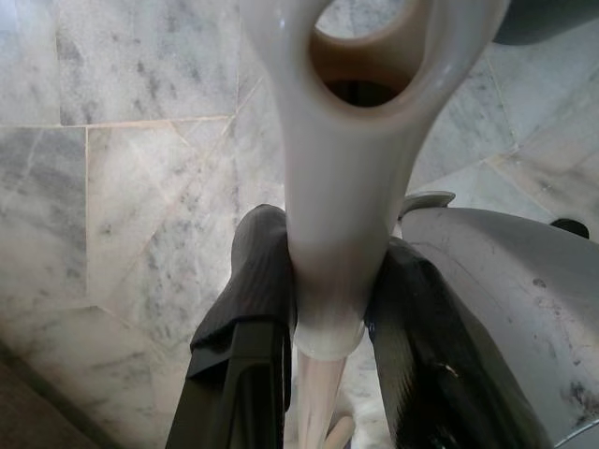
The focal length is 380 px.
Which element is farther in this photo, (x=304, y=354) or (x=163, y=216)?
(x=163, y=216)

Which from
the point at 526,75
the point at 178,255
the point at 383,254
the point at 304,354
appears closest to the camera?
the point at 383,254

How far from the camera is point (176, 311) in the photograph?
73.5 centimetres

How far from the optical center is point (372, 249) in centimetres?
7.4

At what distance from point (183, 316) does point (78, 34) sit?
1.715 feet

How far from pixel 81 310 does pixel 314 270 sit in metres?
0.851

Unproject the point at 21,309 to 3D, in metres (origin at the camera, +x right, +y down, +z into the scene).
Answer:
(-0.579, 0.180, 0.796)

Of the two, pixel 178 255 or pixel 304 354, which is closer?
pixel 304 354

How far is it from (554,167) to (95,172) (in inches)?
30.11

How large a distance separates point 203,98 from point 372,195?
0.625m

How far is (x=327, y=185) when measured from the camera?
6.2 centimetres

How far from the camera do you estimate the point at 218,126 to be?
25.09 inches

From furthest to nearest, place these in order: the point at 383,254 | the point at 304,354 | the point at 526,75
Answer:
the point at 526,75
the point at 304,354
the point at 383,254

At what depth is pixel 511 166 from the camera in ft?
1.979

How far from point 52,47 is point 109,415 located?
0.750 metres

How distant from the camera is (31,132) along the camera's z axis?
678 mm

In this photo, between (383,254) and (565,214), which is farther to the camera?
(565,214)

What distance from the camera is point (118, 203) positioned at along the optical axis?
2.267ft

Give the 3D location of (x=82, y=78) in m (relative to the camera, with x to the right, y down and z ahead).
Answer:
(-0.370, -0.245, 0.649)

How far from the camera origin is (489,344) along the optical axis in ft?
0.213

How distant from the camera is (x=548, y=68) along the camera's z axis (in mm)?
578

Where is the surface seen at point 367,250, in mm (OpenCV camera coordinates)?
(13, 5, 73)

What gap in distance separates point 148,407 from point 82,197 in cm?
46.4
